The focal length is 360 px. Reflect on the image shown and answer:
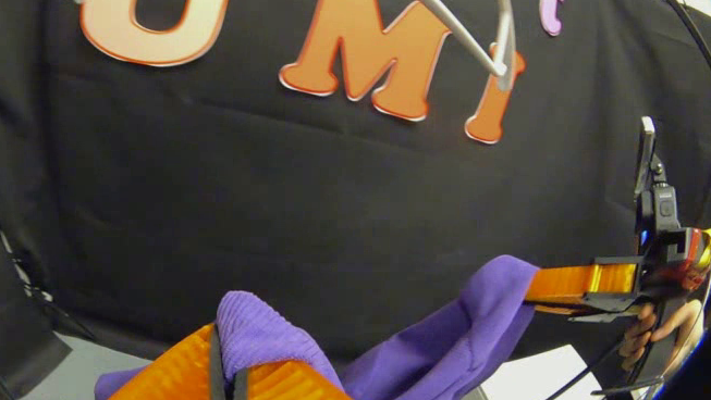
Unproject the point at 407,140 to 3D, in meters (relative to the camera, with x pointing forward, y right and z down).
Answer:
(0.859, 0.136, -0.161)

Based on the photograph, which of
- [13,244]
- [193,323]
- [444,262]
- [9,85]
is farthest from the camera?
[444,262]

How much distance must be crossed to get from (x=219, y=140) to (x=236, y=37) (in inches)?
9.96

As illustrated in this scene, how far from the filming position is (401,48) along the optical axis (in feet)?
2.407

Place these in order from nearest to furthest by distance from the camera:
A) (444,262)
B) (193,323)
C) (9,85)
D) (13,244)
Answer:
(9,85), (13,244), (193,323), (444,262)

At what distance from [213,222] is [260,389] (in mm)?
757

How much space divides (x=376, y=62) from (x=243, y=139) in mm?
358

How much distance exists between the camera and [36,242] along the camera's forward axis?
63.2 centimetres

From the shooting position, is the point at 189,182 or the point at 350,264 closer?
the point at 189,182

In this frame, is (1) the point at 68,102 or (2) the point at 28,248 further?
(2) the point at 28,248

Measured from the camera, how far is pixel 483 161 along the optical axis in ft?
3.272

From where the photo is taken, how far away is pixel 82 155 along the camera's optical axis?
22.85 inches

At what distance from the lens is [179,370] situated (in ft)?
0.294

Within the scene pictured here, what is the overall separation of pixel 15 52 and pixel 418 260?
4.134ft

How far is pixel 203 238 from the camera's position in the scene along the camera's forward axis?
2.607ft

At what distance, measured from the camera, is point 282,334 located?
0.124 m

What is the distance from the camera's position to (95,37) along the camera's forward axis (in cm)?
46.2

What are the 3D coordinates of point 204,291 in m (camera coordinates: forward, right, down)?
(0.887, -0.406, 0.308)

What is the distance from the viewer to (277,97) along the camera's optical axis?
68.2 cm

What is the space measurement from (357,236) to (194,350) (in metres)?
0.848

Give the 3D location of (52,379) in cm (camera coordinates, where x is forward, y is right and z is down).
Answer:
(62.8, -82.5, 69.7)

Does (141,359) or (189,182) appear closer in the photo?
(189,182)

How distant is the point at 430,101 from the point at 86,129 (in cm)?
81.3
